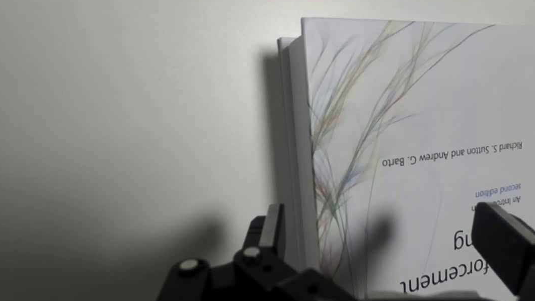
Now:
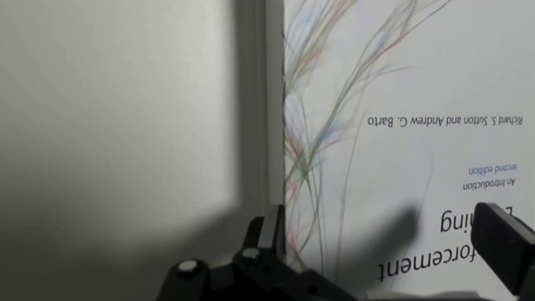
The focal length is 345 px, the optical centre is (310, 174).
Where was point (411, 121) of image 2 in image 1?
[420, 158]
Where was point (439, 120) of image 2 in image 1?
[445, 154]
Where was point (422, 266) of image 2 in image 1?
[440, 280]
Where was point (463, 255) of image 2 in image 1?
[477, 269]
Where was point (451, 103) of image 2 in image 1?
[454, 139]
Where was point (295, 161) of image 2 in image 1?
[324, 202]
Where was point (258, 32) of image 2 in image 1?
[285, 94]
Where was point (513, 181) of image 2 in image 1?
[518, 199]
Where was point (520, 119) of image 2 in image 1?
[519, 143]
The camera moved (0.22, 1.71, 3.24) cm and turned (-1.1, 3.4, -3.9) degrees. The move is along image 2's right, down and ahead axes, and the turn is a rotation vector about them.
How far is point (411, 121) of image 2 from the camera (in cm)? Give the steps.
In image 1: (420, 158)
Lens distortion: small
Corrected for the turn = (420, 158) rotated by (1.1, -3.4, 3.9) degrees = (399, 158)
Parallax in y = 158 - 121 = 37 px
Pixels from centre = 158 - 174 = -16 px
Depth = (focal length × move down - pixels from centre × move ahead) / parallax = (345 × 1.71 - (-16) × 3.24) / 37 = (589.95 - (-51.84)) / 37 = 641.79 / 37 = 17.3 cm
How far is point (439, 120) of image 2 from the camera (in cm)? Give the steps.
In image 1: (445, 154)
Lens distortion: small
Corrected for the turn = (445, 154) rotated by (1.1, -3.4, 3.9) degrees = (423, 156)
Parallax in y = 156 - 120 = 36 px
Pixels from centre = 156 - 174 = -18 px
Depth = (focal length × move down - pixels from centre × move ahead) / parallax = (345 × 1.71 - (-18) × 3.24) / 36 = (589.95 - (-58.32)) / 36 = 648.27 / 36 = 18.0 cm
